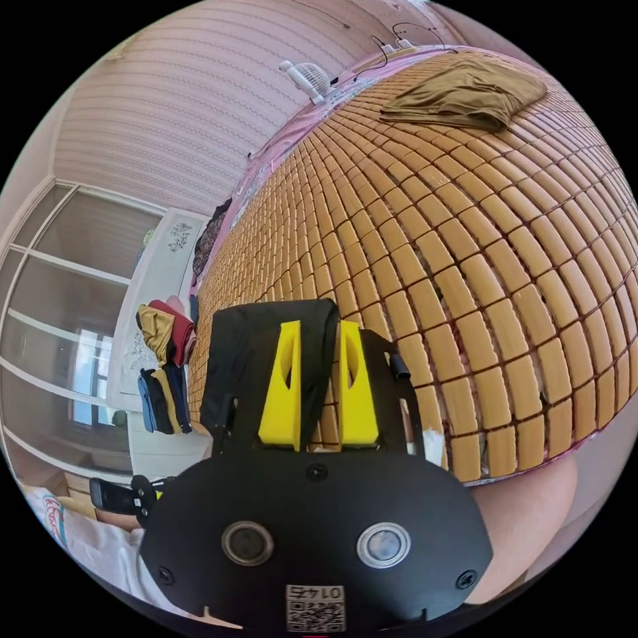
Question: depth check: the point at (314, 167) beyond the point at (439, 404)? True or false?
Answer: true

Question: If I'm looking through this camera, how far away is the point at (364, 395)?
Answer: 7.1 centimeters

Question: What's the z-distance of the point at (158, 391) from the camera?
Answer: 66.4 centimeters

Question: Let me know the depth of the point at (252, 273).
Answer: 44.4 centimeters

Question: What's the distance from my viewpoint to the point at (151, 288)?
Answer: 115.4 centimeters

